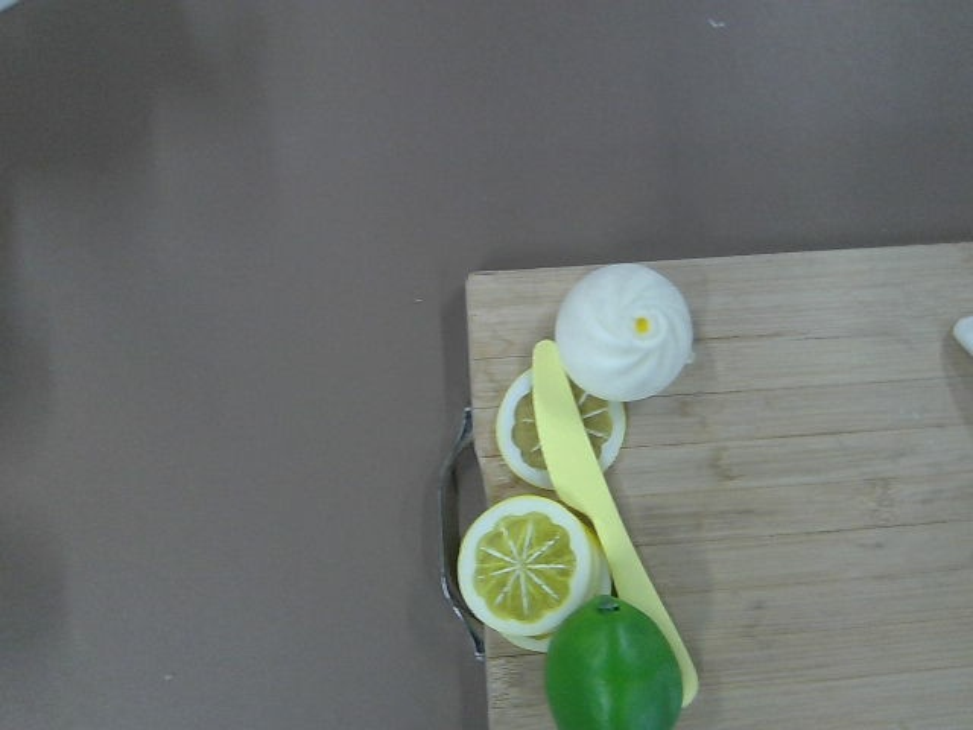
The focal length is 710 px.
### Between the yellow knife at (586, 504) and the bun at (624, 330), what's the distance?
8.1 cm

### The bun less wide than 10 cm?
yes

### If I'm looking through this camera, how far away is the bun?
28.9 cm

